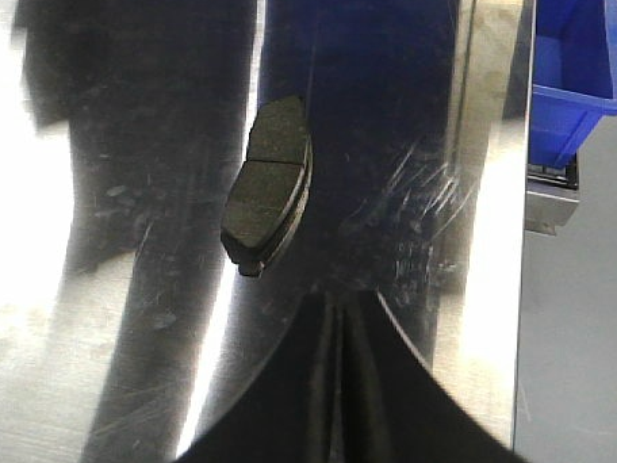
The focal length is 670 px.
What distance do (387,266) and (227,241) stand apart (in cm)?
8.0

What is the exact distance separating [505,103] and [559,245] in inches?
36.05

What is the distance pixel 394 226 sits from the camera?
34.0 cm

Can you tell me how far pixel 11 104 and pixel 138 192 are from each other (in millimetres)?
113

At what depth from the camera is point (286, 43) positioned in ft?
1.36

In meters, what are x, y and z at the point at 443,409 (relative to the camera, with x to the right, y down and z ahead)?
(0.016, 0.021, 0.080)

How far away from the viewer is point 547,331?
1.14 metres

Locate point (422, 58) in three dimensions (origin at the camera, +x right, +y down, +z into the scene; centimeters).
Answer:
(6.9, -10.5, 39.8)

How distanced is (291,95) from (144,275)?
13.5 centimetres

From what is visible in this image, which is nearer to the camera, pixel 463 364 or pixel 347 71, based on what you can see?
pixel 463 364

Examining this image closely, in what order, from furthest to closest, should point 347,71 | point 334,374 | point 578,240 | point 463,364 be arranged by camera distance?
point 578,240
point 347,71
point 463,364
point 334,374

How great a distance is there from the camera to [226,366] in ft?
1.02

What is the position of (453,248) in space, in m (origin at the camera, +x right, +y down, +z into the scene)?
(0.072, 0.008, 0.331)

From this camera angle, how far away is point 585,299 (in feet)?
3.80

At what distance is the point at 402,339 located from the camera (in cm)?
9.8

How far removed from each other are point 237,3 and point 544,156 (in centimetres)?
79.8

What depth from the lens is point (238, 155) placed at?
37.1cm

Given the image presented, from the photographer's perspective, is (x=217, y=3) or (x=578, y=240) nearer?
(x=217, y=3)

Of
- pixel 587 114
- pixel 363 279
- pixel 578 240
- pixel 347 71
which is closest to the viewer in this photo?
pixel 363 279

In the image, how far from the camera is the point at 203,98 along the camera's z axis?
39.6cm

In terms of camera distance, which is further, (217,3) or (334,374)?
(217,3)

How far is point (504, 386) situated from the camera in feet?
0.97

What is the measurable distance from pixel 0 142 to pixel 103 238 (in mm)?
100
